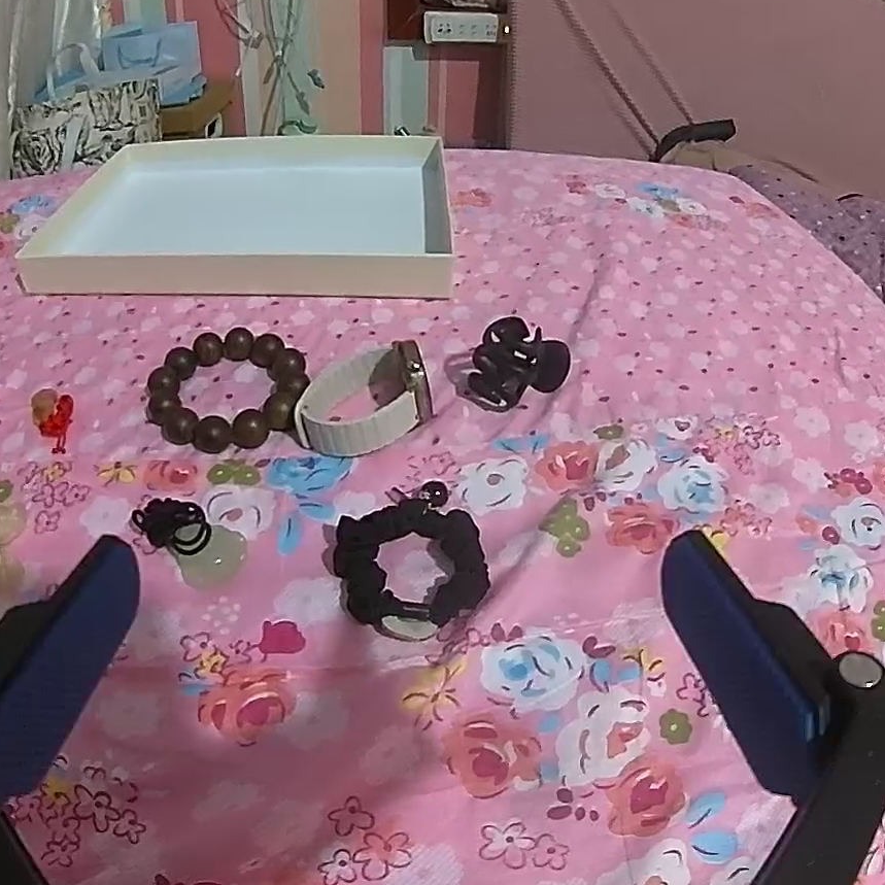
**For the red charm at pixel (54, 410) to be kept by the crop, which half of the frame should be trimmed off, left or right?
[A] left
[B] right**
[B] right

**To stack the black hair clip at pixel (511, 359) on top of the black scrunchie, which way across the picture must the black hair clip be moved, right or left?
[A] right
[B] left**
[B] left

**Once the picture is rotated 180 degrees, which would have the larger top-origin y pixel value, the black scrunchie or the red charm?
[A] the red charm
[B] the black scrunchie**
[A] the red charm

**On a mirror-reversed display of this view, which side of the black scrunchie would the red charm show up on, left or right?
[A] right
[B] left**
[A] right

